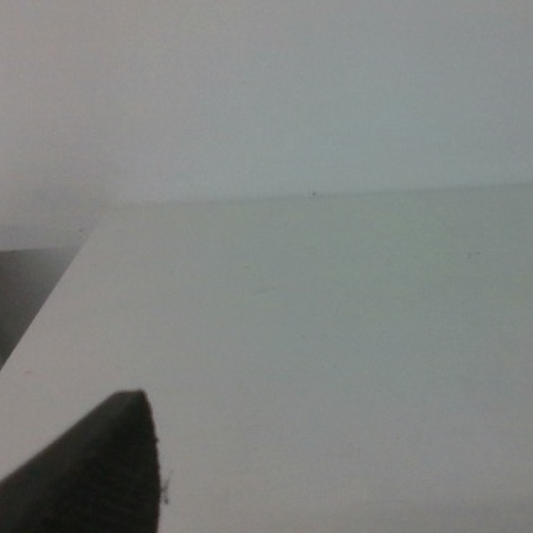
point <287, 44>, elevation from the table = 5 inches.
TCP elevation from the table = 7 inches.
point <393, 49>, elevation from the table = 5 inches.
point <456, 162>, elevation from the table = 1 inch.
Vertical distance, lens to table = 10 inches.
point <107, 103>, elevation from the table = 4 inches.
